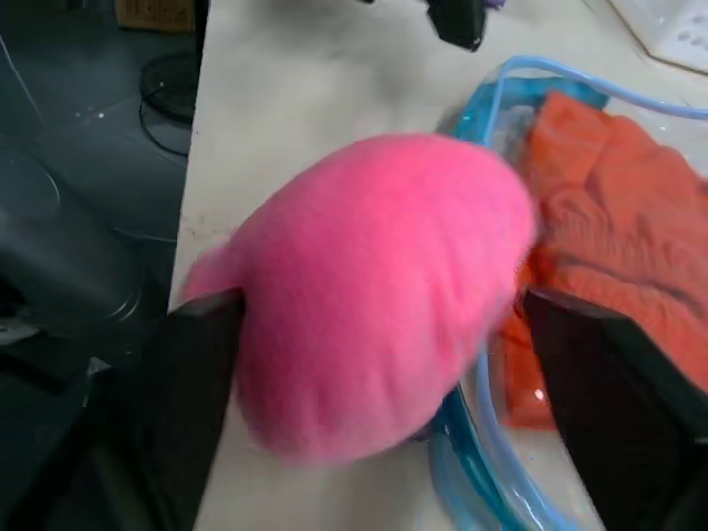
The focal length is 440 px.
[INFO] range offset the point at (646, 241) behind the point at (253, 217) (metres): 0.078
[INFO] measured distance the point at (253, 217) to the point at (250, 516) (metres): 0.083
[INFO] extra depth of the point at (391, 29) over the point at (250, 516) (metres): 0.214
